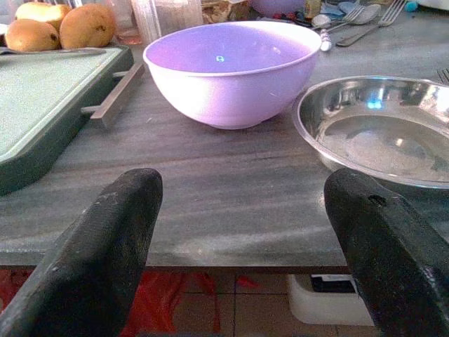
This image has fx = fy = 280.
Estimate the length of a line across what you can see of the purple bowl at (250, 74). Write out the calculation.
Real size ≈ 11.2 cm
Edges: (154, 80), (311, 71)
Size in the image = √((311 - 154)² + (80 - 71)²) = 157 px
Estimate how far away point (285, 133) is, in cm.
22.6
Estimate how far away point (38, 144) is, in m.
0.206
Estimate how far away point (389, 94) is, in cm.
22.8
